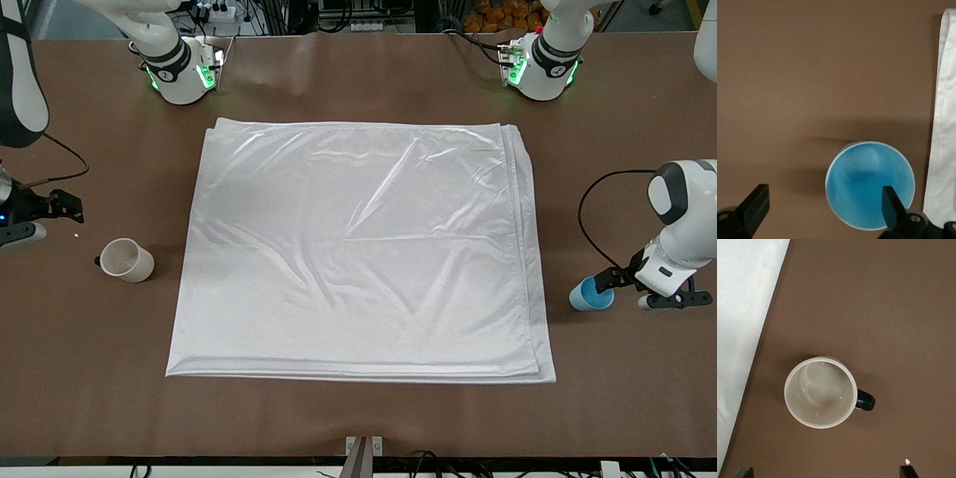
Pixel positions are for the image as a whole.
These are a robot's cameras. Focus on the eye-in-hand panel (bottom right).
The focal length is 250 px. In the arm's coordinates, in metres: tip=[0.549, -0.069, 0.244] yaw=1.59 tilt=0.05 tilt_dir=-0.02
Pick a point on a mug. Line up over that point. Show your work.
Mug: pixel (820, 394)
Going straight down, the gripper lands at: (835, 391)
Offset right in the picture ≈ -0.026 m
Offset up in the picture ≈ -0.003 m
Picture right, in the arm's axes = (cos(yaw), sin(yaw)) = (cos(1.59), sin(1.59)) = (-0.019, 1.000)
Picture up, in the arm's axes = (-sin(yaw), cos(yaw)) = (-1.000, -0.019)
Move = offset right × picture right + offset up × picture up = -0.026 × (-0.019, 1.000) + (-0.003) × (-1.000, -0.019) = (0.003, -0.026) m
New position = tip + move = (0.549, -0.069) + (0.003, -0.026) = (0.552, -0.095) m
Length of the move = √(0.003² + (-0.026)²) = 0.026 m
Lined up before the move (within 0.02 m)? 0.026 ≥ 0.02, so no
